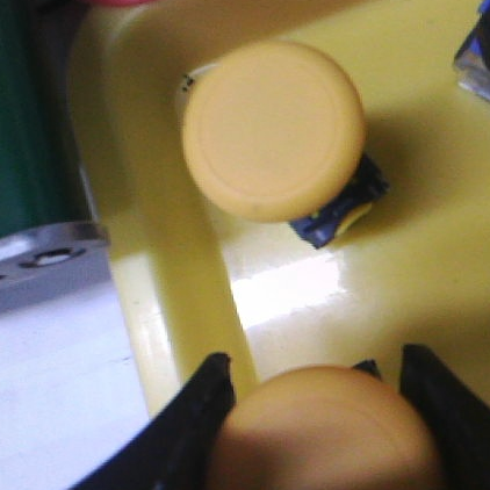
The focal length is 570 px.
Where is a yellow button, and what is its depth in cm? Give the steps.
Location: (273, 121)
Edge pixels: (182, 131), (365, 131)
Size in pixels = 365 - 182 = 183 px
Physical size ≈ 3.8 cm
Depth = focal length * physical size / size in pixels = 570 * 3.8 / 183 = 11.8 cm
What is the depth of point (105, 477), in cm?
7.3
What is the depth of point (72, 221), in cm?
13.7
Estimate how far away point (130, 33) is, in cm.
17.7
